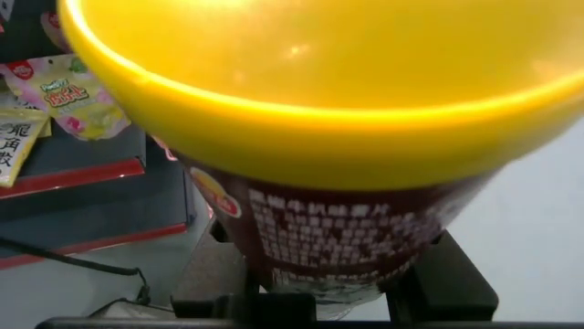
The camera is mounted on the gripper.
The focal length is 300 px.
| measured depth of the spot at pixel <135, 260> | 103.9 centimeters |
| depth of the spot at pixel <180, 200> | 106.2 centimeters |
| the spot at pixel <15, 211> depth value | 101.9 centimeters |
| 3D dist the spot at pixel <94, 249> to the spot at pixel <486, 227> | 151.4 centimeters |
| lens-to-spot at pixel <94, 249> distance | 103.2 centimeters |
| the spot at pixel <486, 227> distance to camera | 124.8 centimeters |
